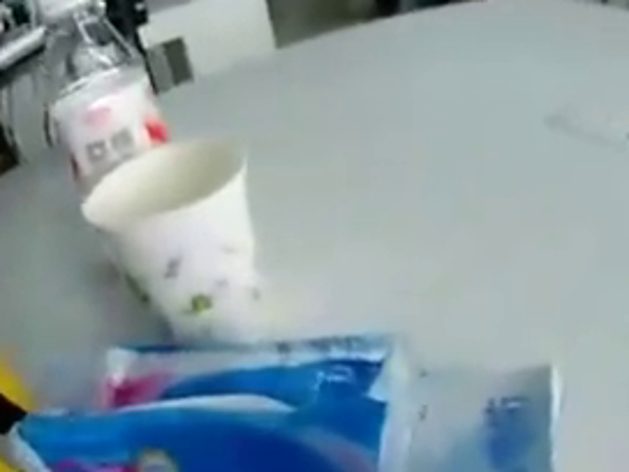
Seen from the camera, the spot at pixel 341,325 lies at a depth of 8.6 inches.
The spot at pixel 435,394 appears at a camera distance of 6.6 inches.
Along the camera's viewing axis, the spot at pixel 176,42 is 72.5 inches out.
